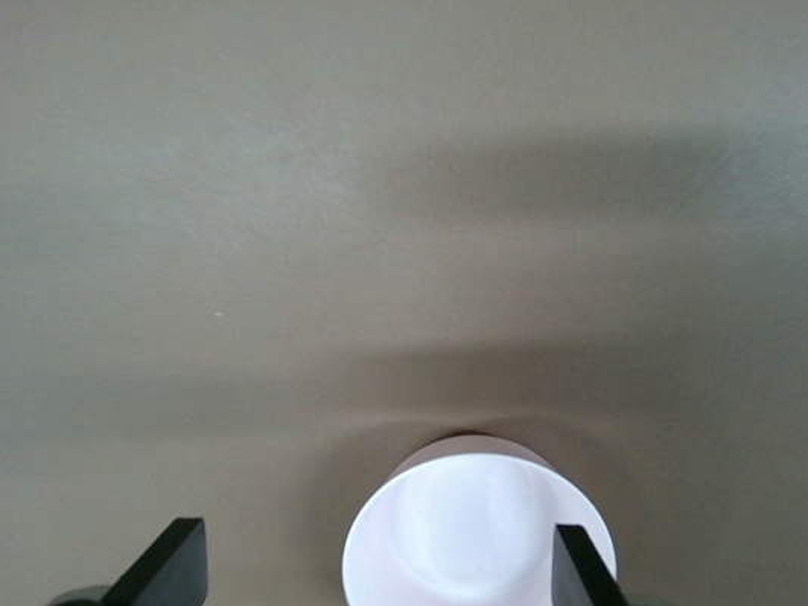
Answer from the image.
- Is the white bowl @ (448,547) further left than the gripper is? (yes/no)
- No.
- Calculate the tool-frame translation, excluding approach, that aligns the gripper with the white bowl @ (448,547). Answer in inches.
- 1.0in right; 2.3in down.
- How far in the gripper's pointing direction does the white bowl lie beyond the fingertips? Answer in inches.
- 5.2in.
